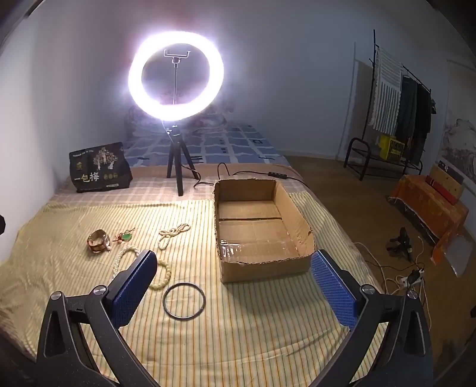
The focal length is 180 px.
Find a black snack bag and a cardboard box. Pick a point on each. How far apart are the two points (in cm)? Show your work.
Black snack bag: pixel (100, 168), depth ~ 48.2 cm
Cardboard box: pixel (265, 238), depth ~ 37.8 cm
Offset across the image ~ 54.0 cm
Depth offset = 48.2 - 37.8 = 10.4 cm
Distance = sqrt(offset across the image**2 + depth offset**2) = sqrt(54.0**2 + 10.4**2) = 55.0 cm
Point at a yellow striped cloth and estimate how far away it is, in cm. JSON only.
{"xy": [276, 332], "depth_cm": 21.3}
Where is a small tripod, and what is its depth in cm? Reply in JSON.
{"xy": [177, 147], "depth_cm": 49.9}
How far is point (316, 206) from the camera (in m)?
0.484
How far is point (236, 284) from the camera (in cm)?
29.0
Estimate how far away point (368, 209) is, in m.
1.103
